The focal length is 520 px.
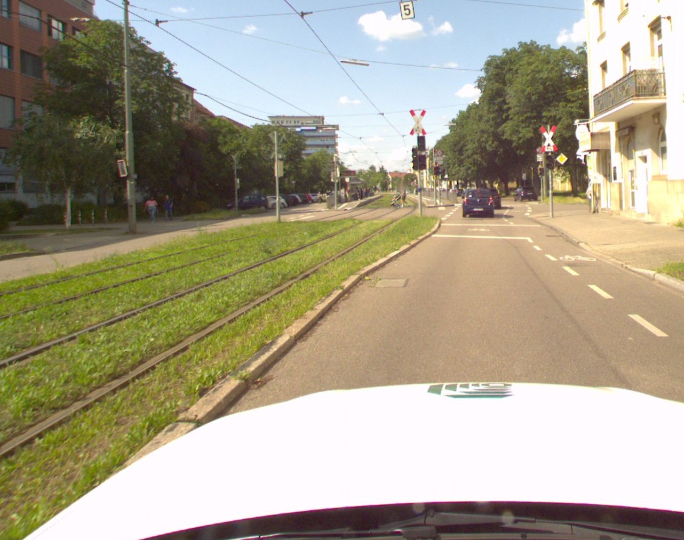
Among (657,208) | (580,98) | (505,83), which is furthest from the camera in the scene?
(505,83)

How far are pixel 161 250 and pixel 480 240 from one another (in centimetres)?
871

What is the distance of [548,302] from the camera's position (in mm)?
6561

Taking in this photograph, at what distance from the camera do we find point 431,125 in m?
24.1

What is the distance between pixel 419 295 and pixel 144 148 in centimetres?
3226

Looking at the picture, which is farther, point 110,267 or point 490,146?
point 490,146

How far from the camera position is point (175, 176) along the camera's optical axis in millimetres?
45891

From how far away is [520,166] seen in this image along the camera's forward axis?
201 ft

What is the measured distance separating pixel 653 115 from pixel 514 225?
22.4 feet

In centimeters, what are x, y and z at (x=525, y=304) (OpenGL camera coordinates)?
(241, -47, -656)

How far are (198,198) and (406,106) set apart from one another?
34.4 metres

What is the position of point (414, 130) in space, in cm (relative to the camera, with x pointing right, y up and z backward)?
(355, 657, -2416)

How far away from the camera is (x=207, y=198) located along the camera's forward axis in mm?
54876

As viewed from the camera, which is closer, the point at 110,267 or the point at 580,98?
the point at 110,267

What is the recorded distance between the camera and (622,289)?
23.5ft

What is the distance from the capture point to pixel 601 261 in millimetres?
10087

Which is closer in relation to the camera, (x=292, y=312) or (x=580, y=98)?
(x=292, y=312)

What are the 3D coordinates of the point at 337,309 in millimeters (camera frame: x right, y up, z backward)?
(20, -470, -6723)

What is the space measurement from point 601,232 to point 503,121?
132 ft

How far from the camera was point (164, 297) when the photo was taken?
8.65 metres

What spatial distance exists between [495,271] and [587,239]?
231 inches

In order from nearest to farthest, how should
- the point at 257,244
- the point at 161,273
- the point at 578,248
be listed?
the point at 161,273 < the point at 578,248 < the point at 257,244

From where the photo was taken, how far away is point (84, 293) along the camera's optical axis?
910cm
